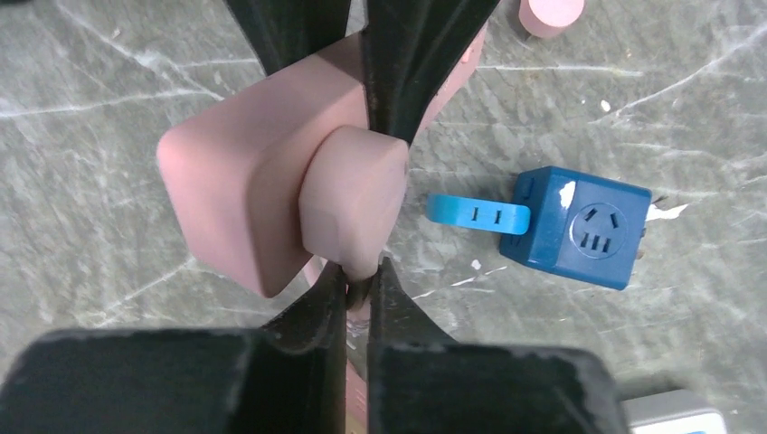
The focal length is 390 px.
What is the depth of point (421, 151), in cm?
27.7
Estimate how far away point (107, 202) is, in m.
0.29
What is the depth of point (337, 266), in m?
0.13
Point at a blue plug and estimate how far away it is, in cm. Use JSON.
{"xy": [491, 216], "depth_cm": 21.3}
